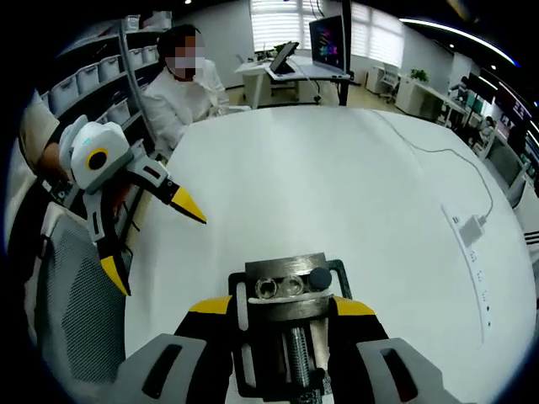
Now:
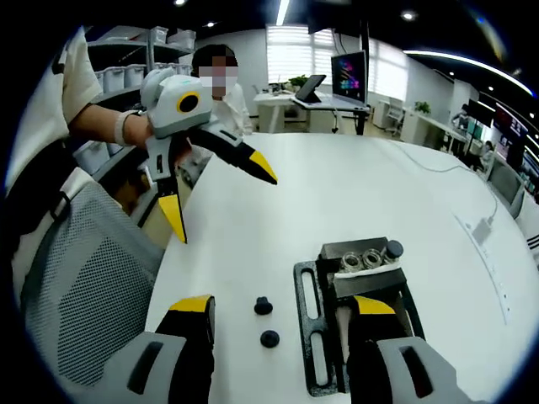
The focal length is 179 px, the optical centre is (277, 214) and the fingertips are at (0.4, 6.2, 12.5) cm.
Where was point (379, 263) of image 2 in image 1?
[302, 289]
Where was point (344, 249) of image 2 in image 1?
[266, 270]
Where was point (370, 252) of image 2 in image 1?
[293, 278]
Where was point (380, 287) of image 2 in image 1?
[298, 316]
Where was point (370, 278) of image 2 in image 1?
[287, 306]
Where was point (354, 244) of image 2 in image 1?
[282, 263]
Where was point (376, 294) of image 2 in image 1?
[293, 322]
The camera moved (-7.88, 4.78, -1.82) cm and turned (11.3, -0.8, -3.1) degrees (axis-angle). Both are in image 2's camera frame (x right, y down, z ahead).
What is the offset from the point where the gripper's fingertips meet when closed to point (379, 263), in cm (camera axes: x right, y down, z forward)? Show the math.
In image 1: (302, 289)
Lens distortion: too large to triangulate
Depth by eye: about 14.5 cm
Right of the camera: about 9.6 cm
Down from the camera: about 4.6 cm
From the fingertips = (right, down, depth) - fingertips = (9.6, 4.6, 14.5) - (0.4, 6.2, 12.5) = (9.2, -1.6, 2.0) cm
Between the fingers? no
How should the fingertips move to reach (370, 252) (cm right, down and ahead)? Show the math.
In image 1: (293, 278)
Lens distortion: too large to triangulate
Depth by eye: about 15.7 cm
Right of the camera: about 9.2 cm
Down from the camera: about 3.8 cm
From the fingertips = (right, down, depth) - fingertips = (9.2, 3.8, 15.7) - (0.4, 6.2, 12.5) = (8.8, -2.4, 3.2) cm
Between the fingers? no
